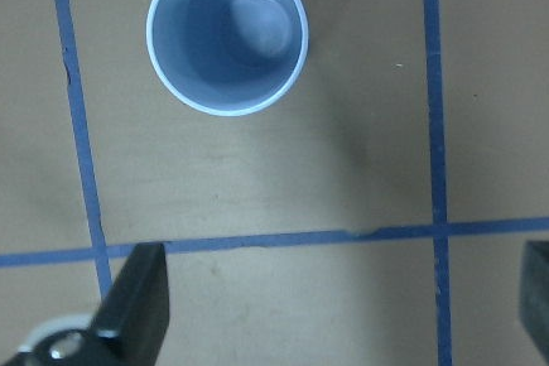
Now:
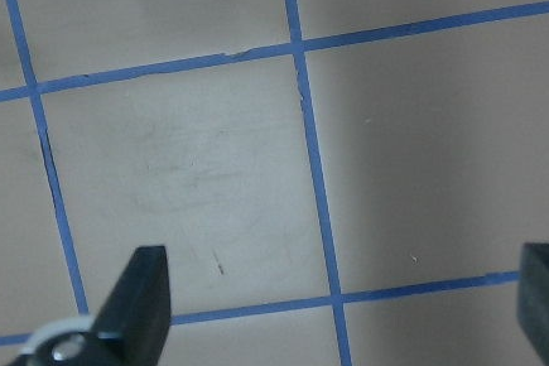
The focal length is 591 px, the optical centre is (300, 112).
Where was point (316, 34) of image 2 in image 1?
[465, 218]
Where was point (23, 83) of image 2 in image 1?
[88, 244]
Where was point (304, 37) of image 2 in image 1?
[450, 219]
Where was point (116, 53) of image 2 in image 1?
[210, 218]
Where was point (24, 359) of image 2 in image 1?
on the gripper
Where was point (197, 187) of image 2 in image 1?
out of view
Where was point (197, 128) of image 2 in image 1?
[302, 315]
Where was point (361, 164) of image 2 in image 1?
out of view
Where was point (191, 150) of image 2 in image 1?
[291, 340]
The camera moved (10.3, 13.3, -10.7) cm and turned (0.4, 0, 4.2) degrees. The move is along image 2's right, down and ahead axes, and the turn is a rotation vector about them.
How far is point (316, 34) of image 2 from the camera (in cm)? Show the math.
Match in image 1: (465, 218)
Lens distortion: small
Corrected for the turn = (465, 218) rotated by (-0.4, 0, -4.2) degrees = (473, 210)
Parallax in y = 210 - 34 = 176 px
Pixels from centre = 210 - 112 = 98 px
Depth = (focal length · move down - pixels from centre · move ahead) / parallax = (591 · 13.3 - 98 · (-10.7)) / 176 = (7860.3 - (-1048.6)) / 176 = 8908.9 / 176 = 50.6 cm
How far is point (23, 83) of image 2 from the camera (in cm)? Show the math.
Match in image 1: (88, 244)
Lens distortion: small
Corrected for the turn = (88, 244) rotated by (-0.4, 0, -4.2) degrees = (98, 264)
Parallax in y = 264 - 83 = 181 px
Pixels from centre = 264 - 112 = 152 px
Depth = (focal length · move down - pixels from centre · move ahead) / parallax = (591 · 13.3 - 152 · (-10.7)) / 181 = (7860.3 - (-1626.4)) / 181 = 9486.7 / 181 = 52.4 cm
